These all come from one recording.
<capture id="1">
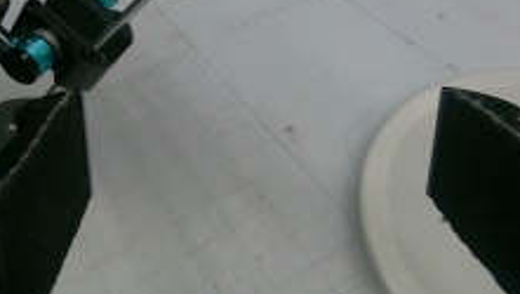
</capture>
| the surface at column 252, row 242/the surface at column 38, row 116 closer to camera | The surface at column 38, row 116. |
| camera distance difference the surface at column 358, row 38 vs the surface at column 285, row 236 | 9.7 cm. |
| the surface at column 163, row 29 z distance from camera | 38.9 cm. |
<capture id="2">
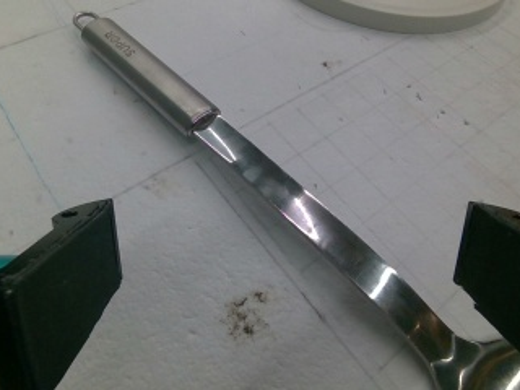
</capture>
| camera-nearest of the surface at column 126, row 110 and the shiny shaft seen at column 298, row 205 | The shiny shaft seen at column 298, row 205. |
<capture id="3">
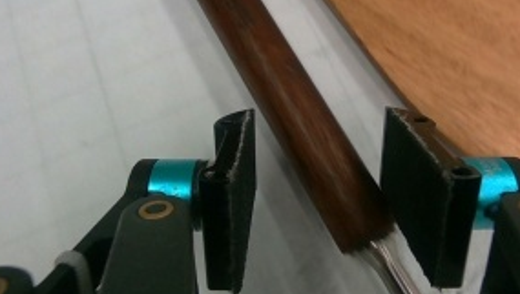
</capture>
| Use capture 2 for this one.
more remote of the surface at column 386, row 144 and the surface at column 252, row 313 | The surface at column 386, row 144. |
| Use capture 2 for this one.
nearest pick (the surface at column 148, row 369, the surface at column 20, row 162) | The surface at column 148, row 369. |
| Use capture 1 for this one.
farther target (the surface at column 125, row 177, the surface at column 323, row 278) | The surface at column 125, row 177. |
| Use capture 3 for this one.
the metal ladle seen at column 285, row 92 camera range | 10.7 cm. |
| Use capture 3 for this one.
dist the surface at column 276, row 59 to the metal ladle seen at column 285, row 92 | 1.4 cm. |
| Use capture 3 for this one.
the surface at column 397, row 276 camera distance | 10.8 cm. |
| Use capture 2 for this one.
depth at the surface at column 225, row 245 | 15.6 cm. |
